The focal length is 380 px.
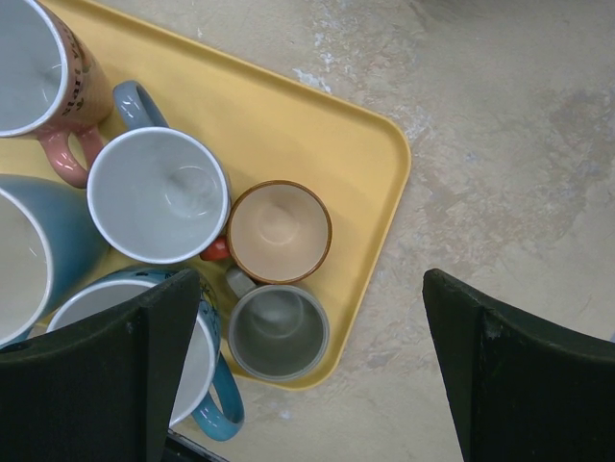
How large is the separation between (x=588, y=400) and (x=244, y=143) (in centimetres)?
25.1

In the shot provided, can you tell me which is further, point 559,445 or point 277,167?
point 277,167

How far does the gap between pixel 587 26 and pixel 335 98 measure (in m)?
0.212

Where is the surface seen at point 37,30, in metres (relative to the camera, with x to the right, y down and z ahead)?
(-0.144, -0.107, 0.195)

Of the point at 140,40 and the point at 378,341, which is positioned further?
the point at 378,341

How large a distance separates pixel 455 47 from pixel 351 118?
0.098 meters

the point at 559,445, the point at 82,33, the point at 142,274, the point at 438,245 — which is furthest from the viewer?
the point at 438,245

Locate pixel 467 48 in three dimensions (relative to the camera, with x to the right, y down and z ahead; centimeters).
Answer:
(11.7, -14.3, 28.5)

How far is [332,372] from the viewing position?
302mm

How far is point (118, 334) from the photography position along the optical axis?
0.289ft

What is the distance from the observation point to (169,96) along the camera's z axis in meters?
0.262

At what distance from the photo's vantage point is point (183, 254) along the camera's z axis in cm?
19.4

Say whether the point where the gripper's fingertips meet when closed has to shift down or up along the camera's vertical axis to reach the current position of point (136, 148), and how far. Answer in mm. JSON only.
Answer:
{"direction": "up", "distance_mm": 61}

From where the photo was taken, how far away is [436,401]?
33.2cm

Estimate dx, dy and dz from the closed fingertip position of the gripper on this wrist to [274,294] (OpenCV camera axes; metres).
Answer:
(-0.028, 0.027, 0.133)

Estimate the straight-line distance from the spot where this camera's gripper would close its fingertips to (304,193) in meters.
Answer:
0.097

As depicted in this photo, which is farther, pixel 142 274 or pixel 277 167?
pixel 277 167

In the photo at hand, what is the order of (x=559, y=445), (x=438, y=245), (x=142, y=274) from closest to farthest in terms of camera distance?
1. (x=559, y=445)
2. (x=142, y=274)
3. (x=438, y=245)

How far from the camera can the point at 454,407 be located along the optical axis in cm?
11.9

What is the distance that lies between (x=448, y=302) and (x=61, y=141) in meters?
0.204

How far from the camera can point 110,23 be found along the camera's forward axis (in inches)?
9.81

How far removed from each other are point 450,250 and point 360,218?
0.268 ft

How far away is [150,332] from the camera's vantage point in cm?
10.4

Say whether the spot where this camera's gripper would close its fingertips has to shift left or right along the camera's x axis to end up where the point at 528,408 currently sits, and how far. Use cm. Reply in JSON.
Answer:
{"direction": "right", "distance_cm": 4.6}

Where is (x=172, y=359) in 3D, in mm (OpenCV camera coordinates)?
(-46, 40, 121)

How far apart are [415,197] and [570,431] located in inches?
9.57

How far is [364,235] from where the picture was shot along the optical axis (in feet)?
0.970
